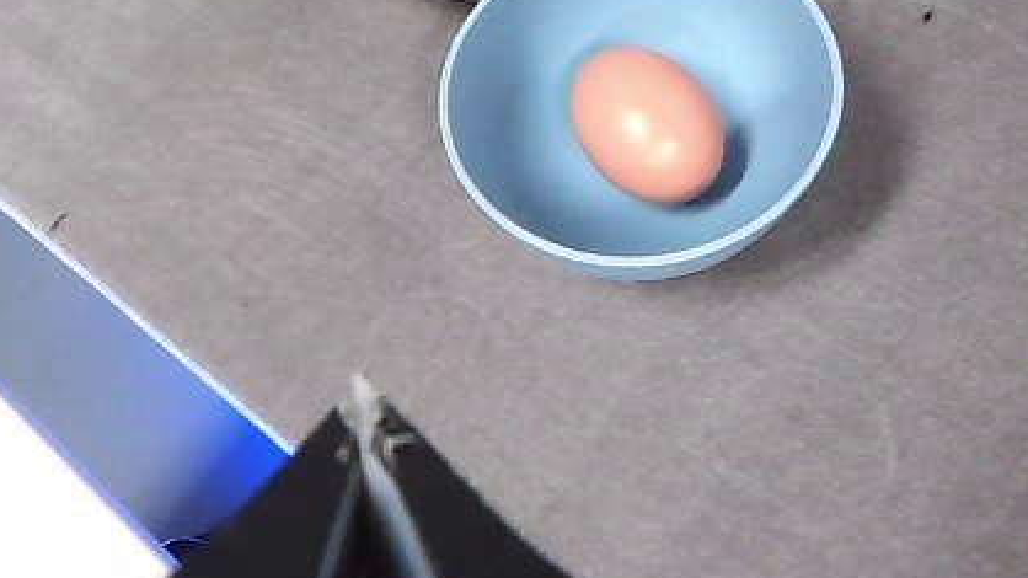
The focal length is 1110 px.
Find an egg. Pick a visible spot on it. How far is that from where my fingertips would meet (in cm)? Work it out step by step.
Where the fingertips would meet: at (365, 432), depth ≈ 13.4 cm
Egg: at (650, 129), depth ≈ 35.1 cm
Forward = object depth - fingertip depth = 35.1 - 13.4 = 21.7 cm
Right of the fingertips ≈ 9.0 cm
Down from the fingertips ≈ -5.4 cm
Distance = √(forward² + right² + down²) = √(21.7² + 9.0² + (-5.4)²) = 24.1 cm
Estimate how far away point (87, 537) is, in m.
0.382
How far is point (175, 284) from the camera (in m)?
0.412
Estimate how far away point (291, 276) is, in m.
0.402
